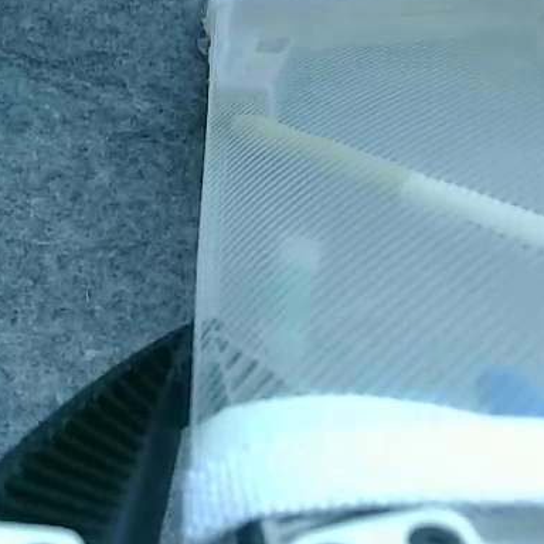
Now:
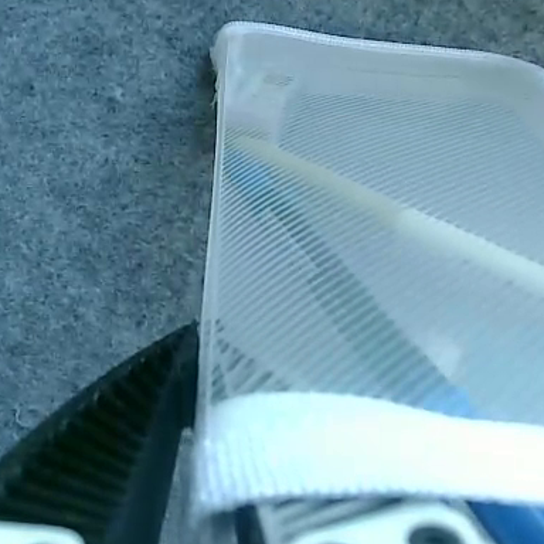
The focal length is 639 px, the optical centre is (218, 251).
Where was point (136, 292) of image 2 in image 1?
[0, 293]
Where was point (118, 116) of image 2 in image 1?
out of view
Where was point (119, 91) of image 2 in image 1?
out of view
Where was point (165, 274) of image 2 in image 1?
[21, 266]
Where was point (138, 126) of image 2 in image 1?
out of view
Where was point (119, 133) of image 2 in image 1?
out of view
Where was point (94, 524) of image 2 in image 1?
on the gripper
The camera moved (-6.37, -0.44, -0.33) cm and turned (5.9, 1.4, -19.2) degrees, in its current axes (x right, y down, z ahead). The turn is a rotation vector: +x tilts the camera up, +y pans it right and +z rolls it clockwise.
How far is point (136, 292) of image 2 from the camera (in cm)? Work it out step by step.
Match in image 1: (0, 293)
Lens distortion: small
With the camera's turn undone = (0, 293) rotated by (-5.9, -1.4, 19.2) degrees = (-31, 281)
Disparity in x = -31 - 136 = -167 px
Pixels from centre = -31 - 218 = -249 px
Depth = (focal length * move right - pixels from centre * move ahead) / disparity = (639 * (-6.37) - (-249) * (-0.33)) / (-167) = (-4070.43 - 82.17) / (-167) = -4152.6 / (-167) = 24.9 cm
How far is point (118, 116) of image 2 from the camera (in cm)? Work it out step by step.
Match in image 1: out of view, so can't triangulate
Estimated depth ≈ 25.8 cm
